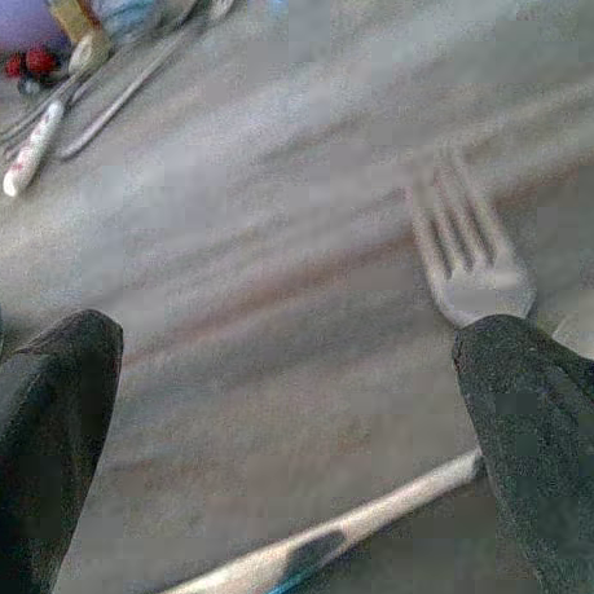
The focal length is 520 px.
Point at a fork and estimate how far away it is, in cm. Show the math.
Position in the image: (467, 253)
Edges: (423, 265), (502, 223)
Size in the image = sqrt((502 - 423)^2 + (265 - 223)^2) = 89 px
Actual size: about 2.5 cm
Depth = focal length * actual size / size in the image = 520 * 2.5 / 89 = 14.6 cm
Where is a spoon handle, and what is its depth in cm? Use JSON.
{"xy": [352, 539], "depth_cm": 11.3}
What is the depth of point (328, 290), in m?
0.158
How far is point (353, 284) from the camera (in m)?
0.155
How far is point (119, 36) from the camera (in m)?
0.361
